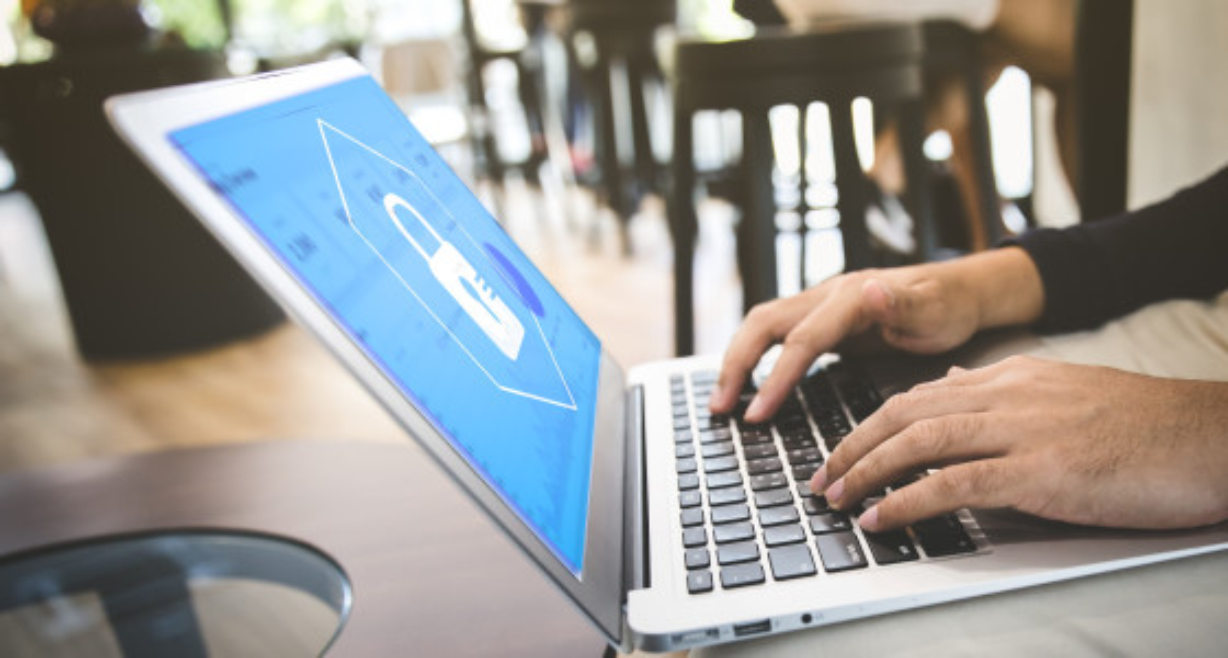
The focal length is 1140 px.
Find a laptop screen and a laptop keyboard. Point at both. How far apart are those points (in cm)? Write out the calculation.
Laptop screen: pixel (422, 288), depth: about 38.6 cm
Laptop keyboard: pixel (775, 490), depth: about 43.8 cm
Difference in the image plane: about 14.7 cm
Depth difference = 43.8 - 38.6 = 5.2 cm
Total distance = sqrt(difference in the image plane^2 + depth difference^2) = sqrt(14.7^2 + 5.2^2) = 15.6 cm
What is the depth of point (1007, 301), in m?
0.545
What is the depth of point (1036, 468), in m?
0.384
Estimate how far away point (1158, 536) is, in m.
0.379
